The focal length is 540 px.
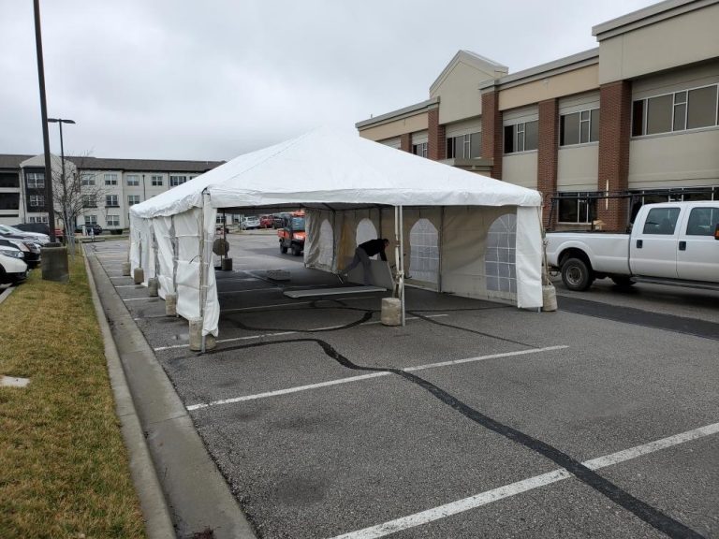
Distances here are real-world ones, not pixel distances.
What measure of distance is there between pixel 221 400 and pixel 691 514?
431 centimetres

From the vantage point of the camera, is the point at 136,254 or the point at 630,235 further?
the point at 136,254

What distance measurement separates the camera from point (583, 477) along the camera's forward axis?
3.88 m

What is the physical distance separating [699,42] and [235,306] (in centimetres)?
1734

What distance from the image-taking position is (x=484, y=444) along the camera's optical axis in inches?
177

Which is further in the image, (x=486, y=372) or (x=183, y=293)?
(x=183, y=293)

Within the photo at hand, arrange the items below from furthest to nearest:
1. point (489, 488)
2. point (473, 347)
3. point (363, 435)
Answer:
point (473, 347)
point (363, 435)
point (489, 488)

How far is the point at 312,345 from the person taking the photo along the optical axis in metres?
8.09

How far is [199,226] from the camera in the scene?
26.7ft

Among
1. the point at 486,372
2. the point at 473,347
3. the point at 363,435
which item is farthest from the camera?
the point at 473,347

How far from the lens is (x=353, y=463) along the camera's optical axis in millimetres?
4211

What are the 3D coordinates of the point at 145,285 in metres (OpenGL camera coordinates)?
(-6.06, -0.46, -15.20)

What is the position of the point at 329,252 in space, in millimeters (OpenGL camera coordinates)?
(-1089, 620, -19203)

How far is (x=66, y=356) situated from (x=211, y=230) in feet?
8.08

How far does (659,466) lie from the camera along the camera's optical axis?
4043 millimetres

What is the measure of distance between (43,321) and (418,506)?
7.41 m

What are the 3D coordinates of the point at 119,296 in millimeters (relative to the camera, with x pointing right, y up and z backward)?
(-6221, -691, -13898)

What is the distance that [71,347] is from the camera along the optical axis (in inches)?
286

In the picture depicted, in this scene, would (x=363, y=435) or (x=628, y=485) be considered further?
(x=363, y=435)

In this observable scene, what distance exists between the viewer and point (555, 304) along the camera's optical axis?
1066 cm

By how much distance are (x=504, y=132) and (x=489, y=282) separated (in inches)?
655

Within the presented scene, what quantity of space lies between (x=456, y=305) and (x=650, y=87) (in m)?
14.3

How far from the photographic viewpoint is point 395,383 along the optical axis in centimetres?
618
